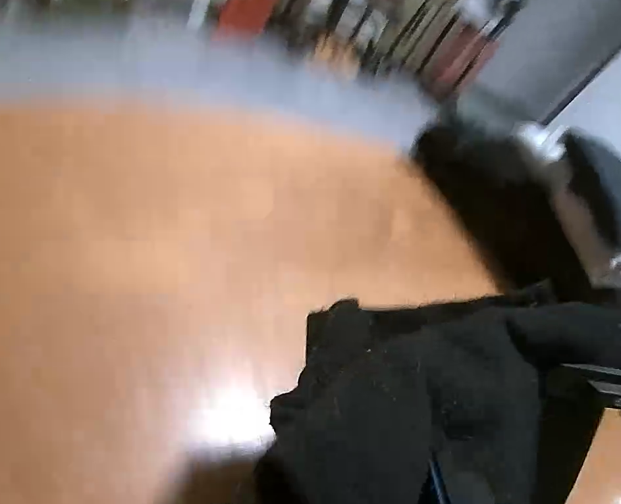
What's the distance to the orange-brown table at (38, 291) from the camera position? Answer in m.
0.210m.
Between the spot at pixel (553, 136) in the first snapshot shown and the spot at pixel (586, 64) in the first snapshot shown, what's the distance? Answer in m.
3.508m.
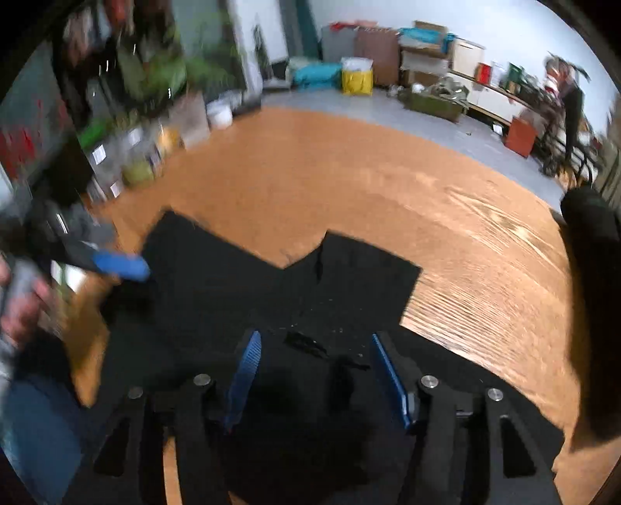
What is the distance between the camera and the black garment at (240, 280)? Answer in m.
0.212m.
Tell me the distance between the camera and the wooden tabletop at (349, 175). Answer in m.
0.299m.
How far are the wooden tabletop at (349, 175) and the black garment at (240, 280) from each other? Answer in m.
0.197m.
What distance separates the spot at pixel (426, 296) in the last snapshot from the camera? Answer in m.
0.193m.
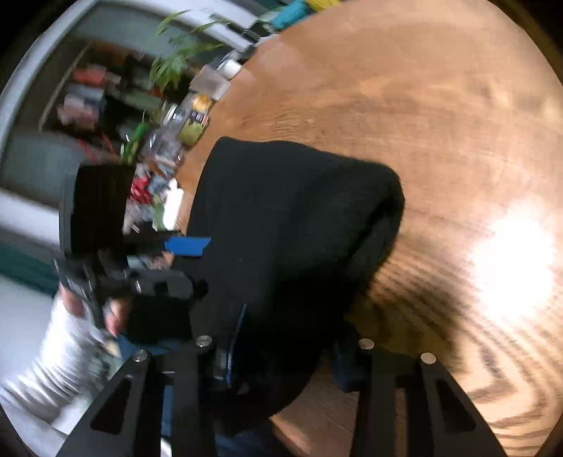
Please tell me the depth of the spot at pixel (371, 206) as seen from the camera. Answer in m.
0.100m.
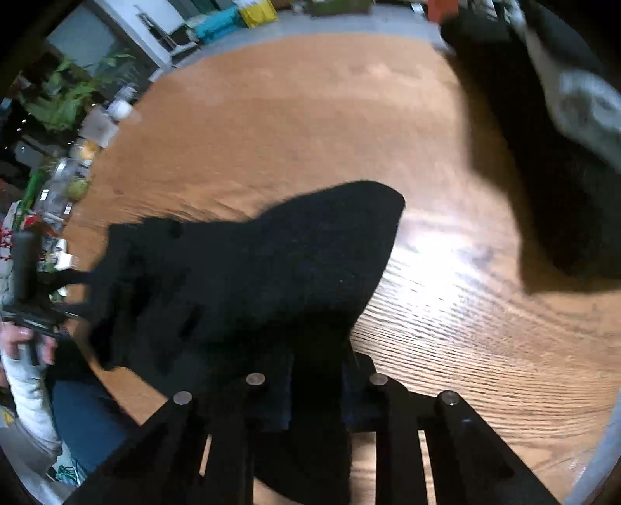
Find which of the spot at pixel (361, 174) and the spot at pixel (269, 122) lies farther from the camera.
The spot at pixel (269, 122).
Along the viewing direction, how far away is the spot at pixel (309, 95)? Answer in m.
0.258m.
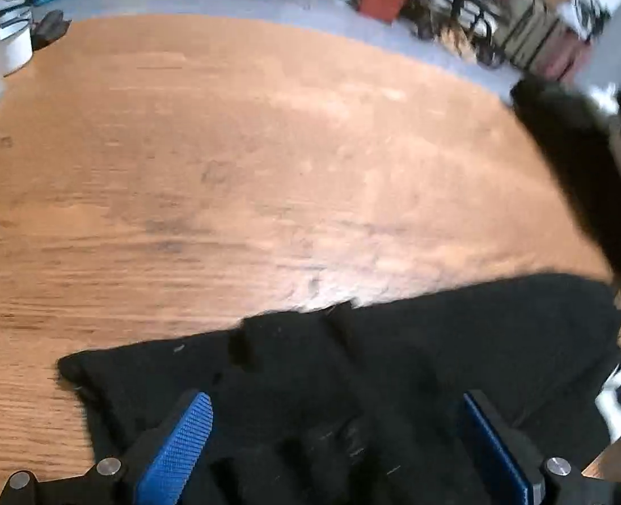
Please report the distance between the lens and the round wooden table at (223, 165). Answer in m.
0.272m.
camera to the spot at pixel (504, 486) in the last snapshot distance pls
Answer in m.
0.059m.
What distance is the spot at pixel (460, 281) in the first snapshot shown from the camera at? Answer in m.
0.411m.
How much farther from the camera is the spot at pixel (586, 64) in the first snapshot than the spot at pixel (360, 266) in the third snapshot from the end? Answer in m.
2.648m.
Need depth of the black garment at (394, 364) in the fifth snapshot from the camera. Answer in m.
0.195m.
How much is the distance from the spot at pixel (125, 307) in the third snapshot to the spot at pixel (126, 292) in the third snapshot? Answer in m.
0.020m.
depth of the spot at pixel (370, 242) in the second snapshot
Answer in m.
0.233m.
